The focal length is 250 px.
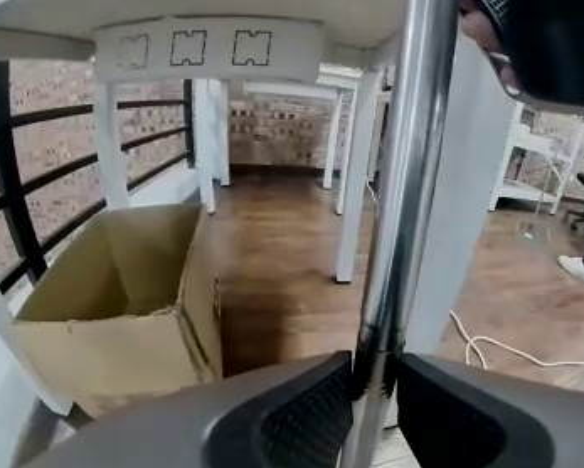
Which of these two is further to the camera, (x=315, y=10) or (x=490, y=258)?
(x=490, y=258)

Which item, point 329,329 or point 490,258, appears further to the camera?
point 490,258

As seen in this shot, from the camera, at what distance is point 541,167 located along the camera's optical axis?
1.918m

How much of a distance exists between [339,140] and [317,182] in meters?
0.398

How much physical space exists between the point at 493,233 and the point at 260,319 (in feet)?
4.555

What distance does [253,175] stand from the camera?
1.964 meters

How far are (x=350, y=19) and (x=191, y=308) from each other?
0.553 metres

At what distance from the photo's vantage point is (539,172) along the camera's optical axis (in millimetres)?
1947

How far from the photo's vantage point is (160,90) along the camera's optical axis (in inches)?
69.08

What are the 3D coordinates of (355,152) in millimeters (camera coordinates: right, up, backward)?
(164, 222, -651)

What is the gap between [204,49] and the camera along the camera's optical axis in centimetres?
44.7

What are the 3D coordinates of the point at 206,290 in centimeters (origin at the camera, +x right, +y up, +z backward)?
(-18.4, -11.7, -55.0)

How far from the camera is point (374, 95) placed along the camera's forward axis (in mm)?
580

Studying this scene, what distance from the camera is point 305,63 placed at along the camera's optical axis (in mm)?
444

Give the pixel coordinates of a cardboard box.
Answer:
(115, 300)

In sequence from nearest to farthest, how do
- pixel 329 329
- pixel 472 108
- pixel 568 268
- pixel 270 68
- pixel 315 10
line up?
1. pixel 472 108
2. pixel 315 10
3. pixel 270 68
4. pixel 329 329
5. pixel 568 268

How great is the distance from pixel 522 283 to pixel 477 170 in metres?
1.000

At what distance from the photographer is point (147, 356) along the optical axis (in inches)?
14.04
